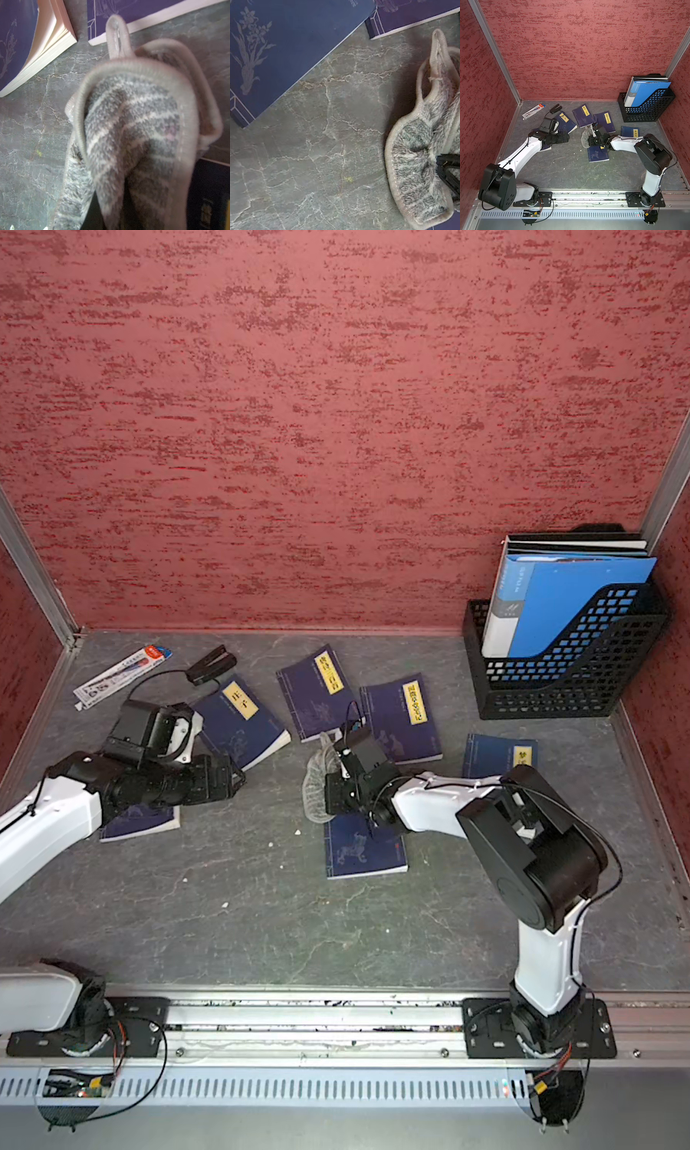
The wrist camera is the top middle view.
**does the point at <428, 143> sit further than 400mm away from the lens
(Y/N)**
N

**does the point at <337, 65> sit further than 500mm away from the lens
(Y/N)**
N

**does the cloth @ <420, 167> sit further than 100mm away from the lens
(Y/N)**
Y

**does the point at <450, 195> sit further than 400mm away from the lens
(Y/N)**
N

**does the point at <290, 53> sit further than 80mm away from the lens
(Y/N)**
Y

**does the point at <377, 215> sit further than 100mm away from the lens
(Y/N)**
Y

